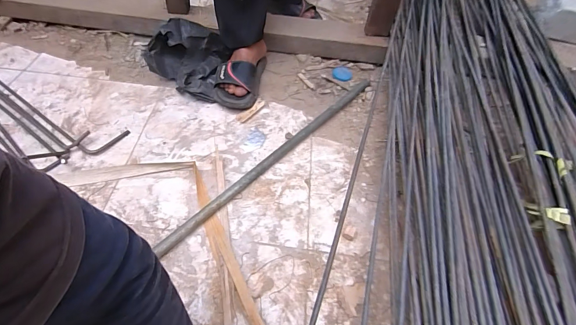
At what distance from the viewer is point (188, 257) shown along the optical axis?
0.576 m

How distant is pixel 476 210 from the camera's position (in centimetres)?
58.5

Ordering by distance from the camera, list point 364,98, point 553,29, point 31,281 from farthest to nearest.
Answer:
point 553,29 → point 364,98 → point 31,281

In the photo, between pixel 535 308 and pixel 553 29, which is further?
pixel 553 29

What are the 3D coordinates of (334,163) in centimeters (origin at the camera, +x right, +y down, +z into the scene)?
(10.1, 0.3, 74.6)

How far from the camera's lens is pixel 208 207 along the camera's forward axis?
2.018 ft

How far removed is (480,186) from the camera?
0.618 meters

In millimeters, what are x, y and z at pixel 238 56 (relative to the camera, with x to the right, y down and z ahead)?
(-136, -283, 853)

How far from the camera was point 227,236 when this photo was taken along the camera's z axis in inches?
23.86

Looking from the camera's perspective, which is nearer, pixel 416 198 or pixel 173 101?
pixel 416 198

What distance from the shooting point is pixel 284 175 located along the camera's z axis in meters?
0.710

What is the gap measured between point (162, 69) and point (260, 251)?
1.797ft

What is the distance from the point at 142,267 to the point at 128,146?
50.6 centimetres

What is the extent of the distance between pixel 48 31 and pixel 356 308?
1.177 metres

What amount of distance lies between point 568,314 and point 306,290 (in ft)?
1.187

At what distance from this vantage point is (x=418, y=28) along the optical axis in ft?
3.039

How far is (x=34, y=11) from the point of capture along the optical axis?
956 mm

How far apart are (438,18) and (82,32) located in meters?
1.091

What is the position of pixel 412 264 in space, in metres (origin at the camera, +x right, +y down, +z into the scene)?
(0.193, 0.160, 0.541)

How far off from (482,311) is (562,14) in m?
1.145

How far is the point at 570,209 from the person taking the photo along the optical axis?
0.595 m

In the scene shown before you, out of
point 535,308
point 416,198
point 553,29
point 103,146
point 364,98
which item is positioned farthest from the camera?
point 553,29
